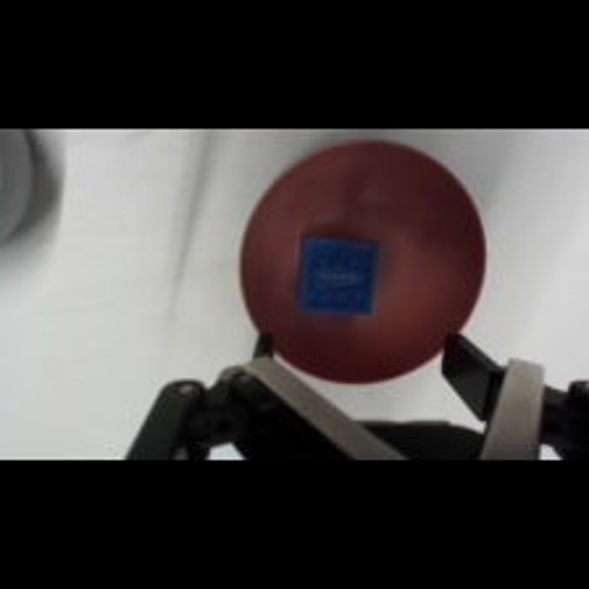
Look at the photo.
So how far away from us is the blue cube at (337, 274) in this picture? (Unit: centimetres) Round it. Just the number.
25
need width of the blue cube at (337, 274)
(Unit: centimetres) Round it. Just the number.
6
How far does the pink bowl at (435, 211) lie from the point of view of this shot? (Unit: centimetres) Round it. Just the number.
24
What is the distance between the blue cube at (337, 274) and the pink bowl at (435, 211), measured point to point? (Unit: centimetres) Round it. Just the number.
9
